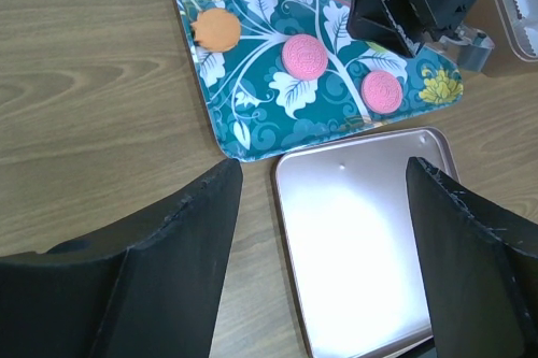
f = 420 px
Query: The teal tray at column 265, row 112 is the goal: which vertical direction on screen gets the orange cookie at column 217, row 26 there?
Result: down
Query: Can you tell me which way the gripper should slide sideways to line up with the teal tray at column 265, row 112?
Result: left
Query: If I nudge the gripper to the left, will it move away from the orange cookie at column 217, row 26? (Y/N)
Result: N
